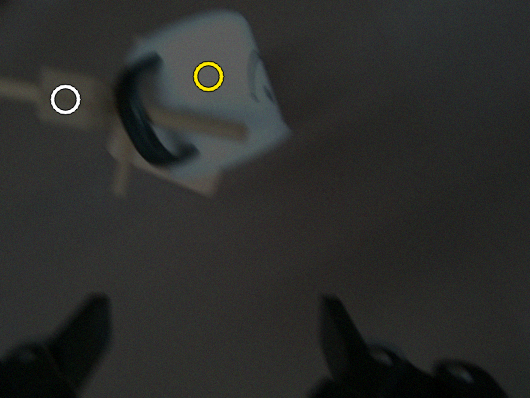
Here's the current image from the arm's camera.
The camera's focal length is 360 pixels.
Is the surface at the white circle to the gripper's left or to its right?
left
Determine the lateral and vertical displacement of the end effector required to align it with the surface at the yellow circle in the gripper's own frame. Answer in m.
left 0.007; up 0.118
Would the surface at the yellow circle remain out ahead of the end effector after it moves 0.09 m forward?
No.
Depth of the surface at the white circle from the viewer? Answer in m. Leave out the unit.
0.172
